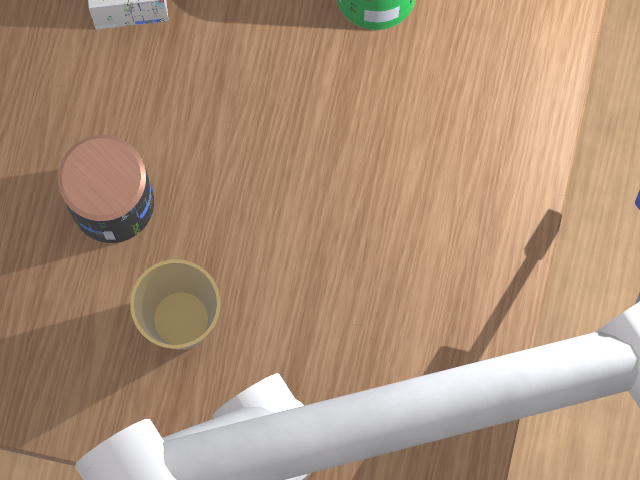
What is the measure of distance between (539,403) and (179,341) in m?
0.407

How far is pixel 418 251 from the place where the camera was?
2.074 m

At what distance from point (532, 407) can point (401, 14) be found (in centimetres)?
45.9

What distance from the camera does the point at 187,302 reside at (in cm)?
206.1

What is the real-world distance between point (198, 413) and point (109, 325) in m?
0.110

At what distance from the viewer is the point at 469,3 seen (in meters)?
2.115

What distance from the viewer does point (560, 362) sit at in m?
1.769

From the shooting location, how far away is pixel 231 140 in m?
2.092

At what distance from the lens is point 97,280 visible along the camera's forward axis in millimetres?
2068

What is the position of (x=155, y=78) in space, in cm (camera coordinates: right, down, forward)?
(-14.7, -14.4, 210.2)

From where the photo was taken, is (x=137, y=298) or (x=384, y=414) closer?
(x=384, y=414)

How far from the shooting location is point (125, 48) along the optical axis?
2.107m

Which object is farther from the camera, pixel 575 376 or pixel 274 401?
pixel 274 401

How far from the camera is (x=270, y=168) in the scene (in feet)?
6.847

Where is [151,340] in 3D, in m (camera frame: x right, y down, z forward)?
(-0.141, 0.084, 1.968)

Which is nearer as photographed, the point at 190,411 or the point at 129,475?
the point at 129,475

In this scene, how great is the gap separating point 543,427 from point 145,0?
910 mm
